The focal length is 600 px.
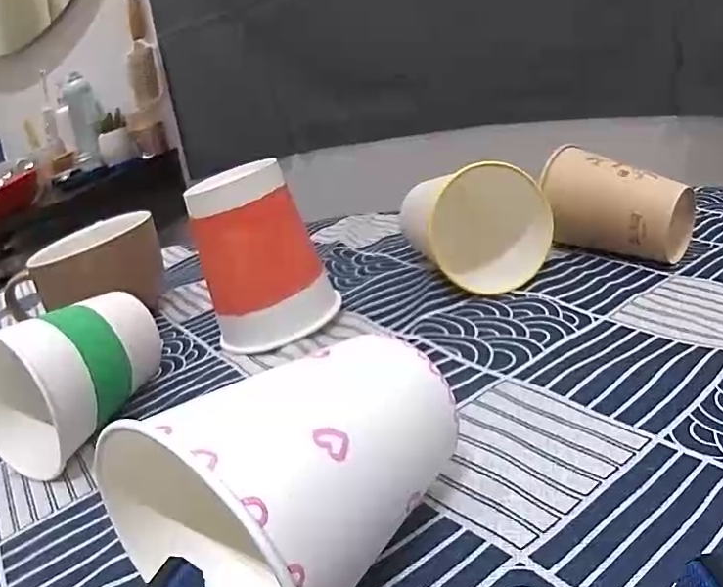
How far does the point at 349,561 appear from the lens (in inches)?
5.05

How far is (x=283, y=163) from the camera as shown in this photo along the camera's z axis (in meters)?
1.11

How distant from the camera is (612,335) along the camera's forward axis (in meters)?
0.27

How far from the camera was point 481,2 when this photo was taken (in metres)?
0.91

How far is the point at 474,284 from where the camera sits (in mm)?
334

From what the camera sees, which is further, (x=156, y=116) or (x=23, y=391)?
(x=156, y=116)

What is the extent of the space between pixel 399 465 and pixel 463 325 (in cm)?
16.4

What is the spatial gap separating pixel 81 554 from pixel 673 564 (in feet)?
0.67

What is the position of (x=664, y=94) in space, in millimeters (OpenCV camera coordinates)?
(497, -359, 895)

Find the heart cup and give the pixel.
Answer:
(278,487)

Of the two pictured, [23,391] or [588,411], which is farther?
[23,391]

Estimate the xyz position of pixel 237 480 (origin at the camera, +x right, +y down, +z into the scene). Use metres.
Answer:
(-0.026, 0.037, 0.116)

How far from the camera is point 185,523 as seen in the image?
6.40 inches

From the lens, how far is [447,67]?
971mm

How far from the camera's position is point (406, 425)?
0.16 m

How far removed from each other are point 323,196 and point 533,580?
1.01m

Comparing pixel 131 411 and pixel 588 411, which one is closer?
pixel 588 411

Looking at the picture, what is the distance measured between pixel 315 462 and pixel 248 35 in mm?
1058
